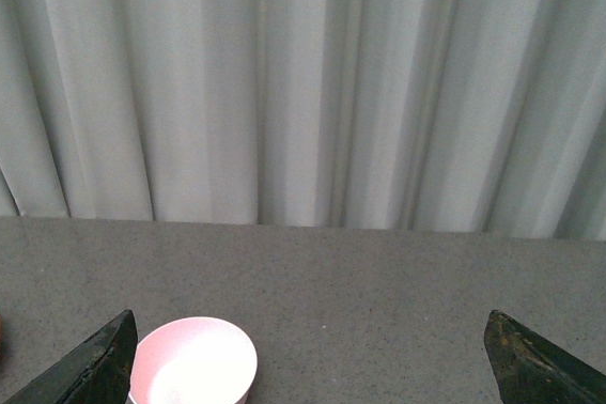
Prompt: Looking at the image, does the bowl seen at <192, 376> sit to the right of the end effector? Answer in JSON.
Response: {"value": false}

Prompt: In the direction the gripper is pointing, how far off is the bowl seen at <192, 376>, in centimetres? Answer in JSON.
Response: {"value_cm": 22}

